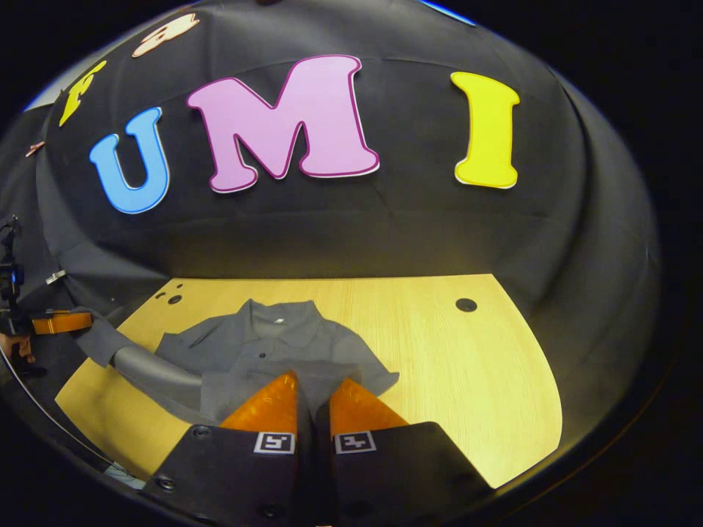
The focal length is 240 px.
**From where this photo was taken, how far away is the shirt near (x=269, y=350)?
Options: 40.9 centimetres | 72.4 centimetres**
40.9 centimetres

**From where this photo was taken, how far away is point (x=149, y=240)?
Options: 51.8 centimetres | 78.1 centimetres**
51.8 centimetres

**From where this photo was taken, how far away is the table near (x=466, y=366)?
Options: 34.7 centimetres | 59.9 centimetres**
34.7 centimetres

